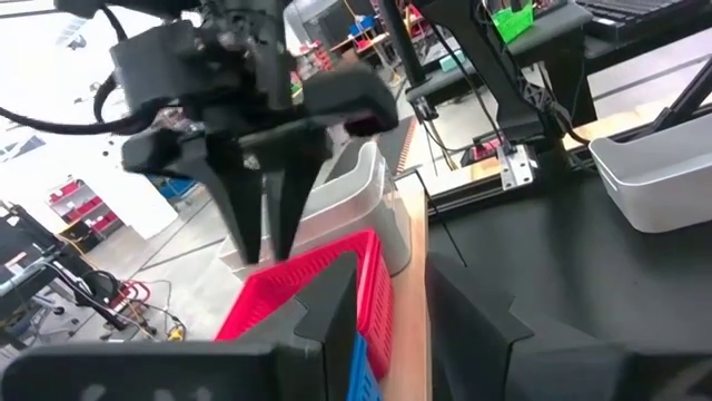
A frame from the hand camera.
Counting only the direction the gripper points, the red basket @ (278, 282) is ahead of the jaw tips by 9.5 in.
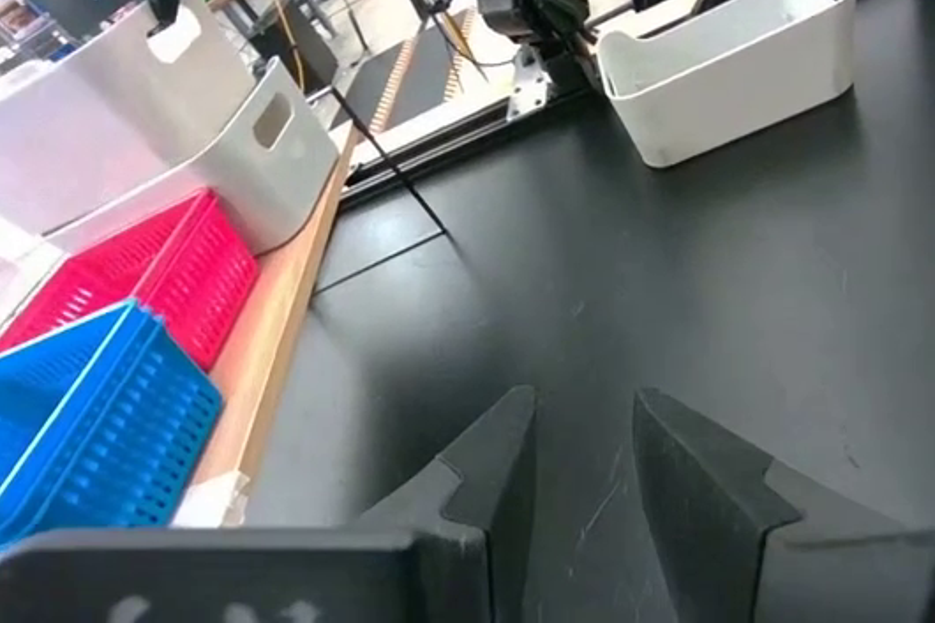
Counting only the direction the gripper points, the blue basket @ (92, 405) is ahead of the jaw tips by 4.6 in.
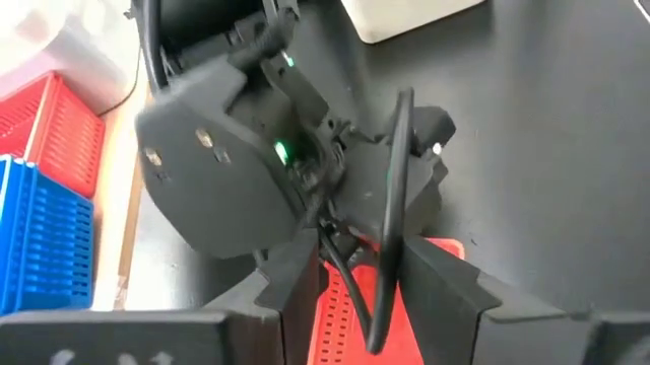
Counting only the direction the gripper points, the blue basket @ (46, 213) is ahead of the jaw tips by 4.9 in.
